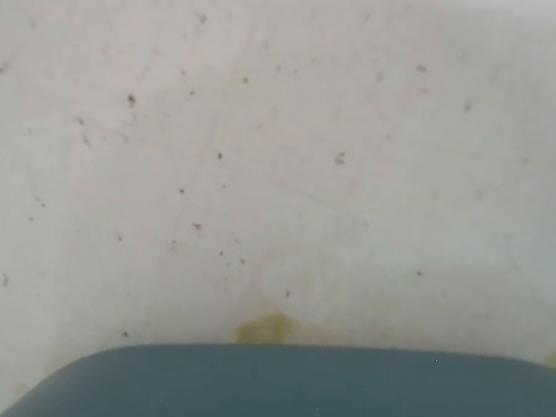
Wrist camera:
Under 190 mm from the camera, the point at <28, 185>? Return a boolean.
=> true
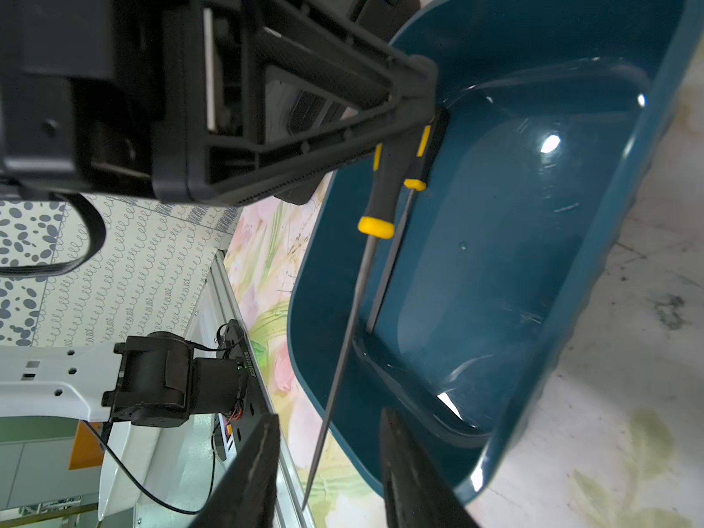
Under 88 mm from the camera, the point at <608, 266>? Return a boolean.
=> false
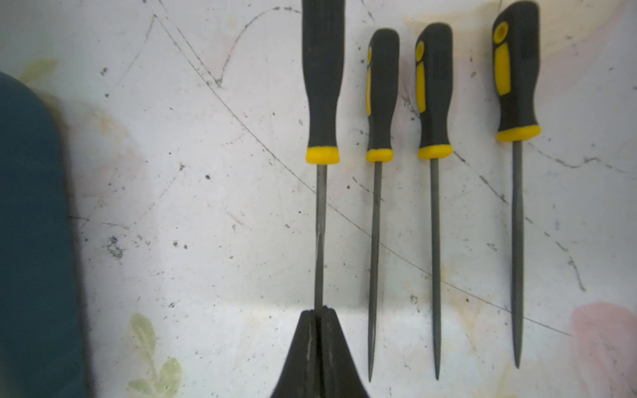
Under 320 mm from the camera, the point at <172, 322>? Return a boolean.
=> true
